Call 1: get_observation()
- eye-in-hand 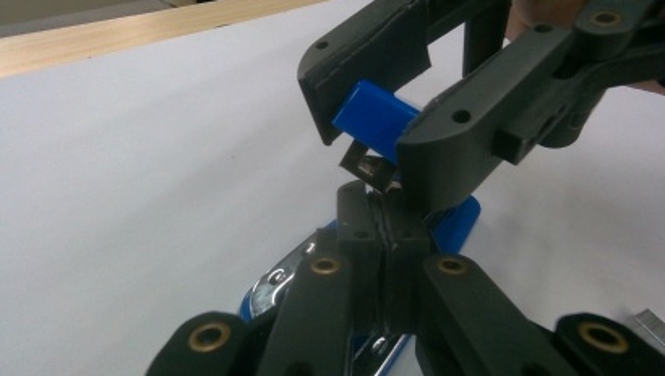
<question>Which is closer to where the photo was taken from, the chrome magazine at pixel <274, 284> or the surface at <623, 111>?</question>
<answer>chrome magazine at pixel <274, 284></answer>
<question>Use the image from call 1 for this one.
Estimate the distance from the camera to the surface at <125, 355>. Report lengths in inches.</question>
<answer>4.7</answer>
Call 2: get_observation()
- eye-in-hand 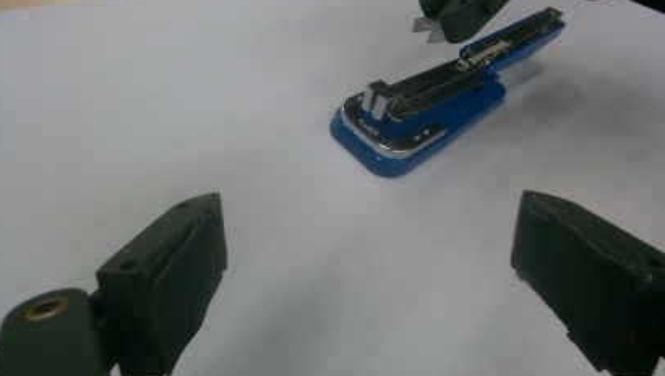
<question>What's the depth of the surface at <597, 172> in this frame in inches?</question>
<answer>9.0</answer>
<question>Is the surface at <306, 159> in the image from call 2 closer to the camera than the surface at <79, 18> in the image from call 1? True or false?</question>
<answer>true</answer>
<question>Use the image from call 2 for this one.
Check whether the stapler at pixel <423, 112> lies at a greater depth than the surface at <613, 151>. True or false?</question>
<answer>false</answer>
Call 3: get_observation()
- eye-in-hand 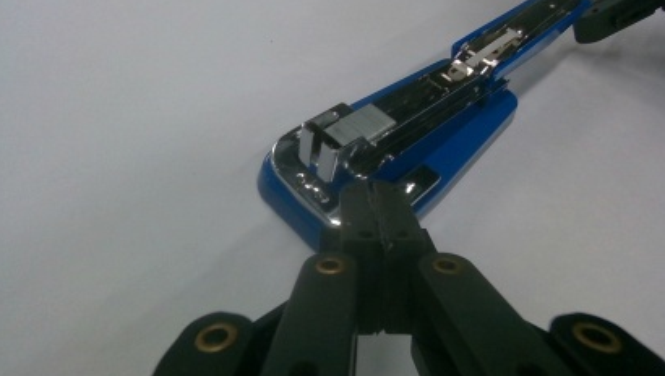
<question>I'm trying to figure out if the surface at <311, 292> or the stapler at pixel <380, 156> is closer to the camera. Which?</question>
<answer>surface at <311, 292></answer>
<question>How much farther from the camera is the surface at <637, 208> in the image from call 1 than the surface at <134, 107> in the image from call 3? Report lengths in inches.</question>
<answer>3.1</answer>
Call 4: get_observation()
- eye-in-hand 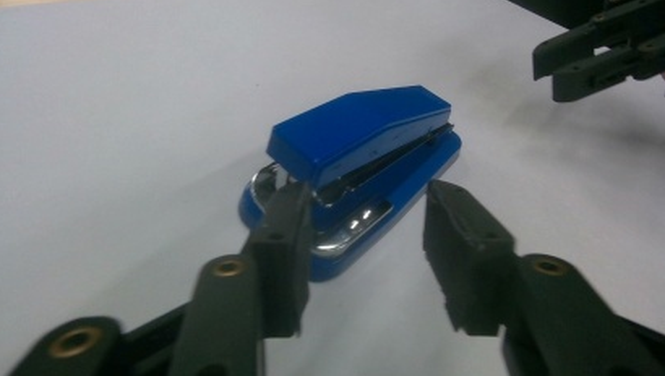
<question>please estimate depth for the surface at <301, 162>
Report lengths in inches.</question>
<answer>4.2</answer>
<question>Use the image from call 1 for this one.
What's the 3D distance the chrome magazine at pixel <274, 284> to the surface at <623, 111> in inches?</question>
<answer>15.7</answer>
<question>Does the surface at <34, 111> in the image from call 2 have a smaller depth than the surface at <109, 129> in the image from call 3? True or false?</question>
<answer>false</answer>
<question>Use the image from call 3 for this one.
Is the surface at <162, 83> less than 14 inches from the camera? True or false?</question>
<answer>true</answer>
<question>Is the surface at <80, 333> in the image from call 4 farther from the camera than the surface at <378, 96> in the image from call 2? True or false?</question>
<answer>false</answer>
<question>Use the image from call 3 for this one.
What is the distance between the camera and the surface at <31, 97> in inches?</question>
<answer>6.0</answer>
